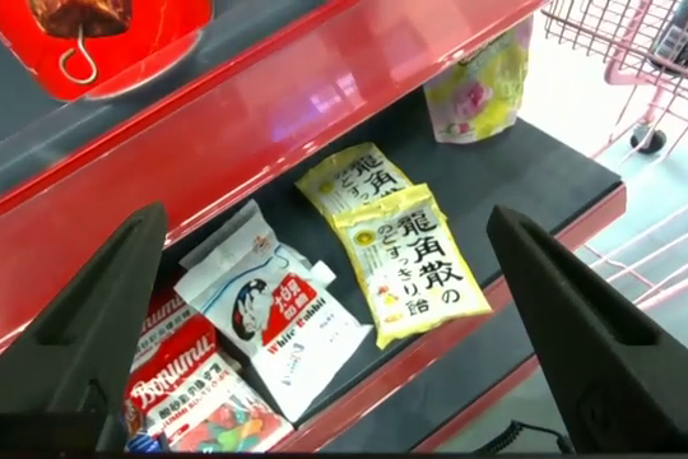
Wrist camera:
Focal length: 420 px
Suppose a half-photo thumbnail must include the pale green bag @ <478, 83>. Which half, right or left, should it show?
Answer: right
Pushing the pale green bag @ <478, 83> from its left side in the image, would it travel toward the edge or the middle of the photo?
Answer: the edge
